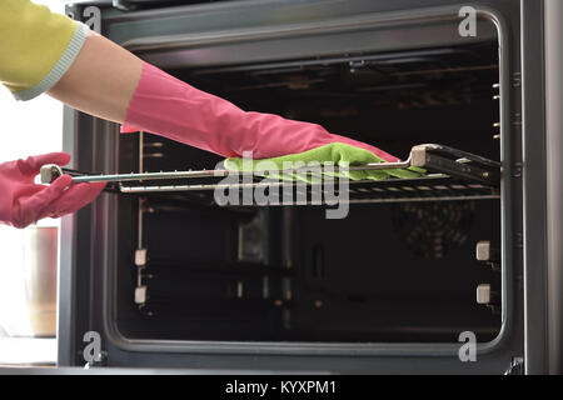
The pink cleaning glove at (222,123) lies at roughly 137.9 centimetres from the camera.
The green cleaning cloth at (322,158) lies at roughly 132.4 centimetres from the camera.
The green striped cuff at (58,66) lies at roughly 134.6 centimetres from the camera.
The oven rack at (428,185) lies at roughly 155.1 centimetres from the camera.
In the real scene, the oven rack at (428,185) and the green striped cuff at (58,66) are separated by 46.0 centimetres, point to point.
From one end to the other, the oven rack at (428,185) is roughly 52.1 centimetres.
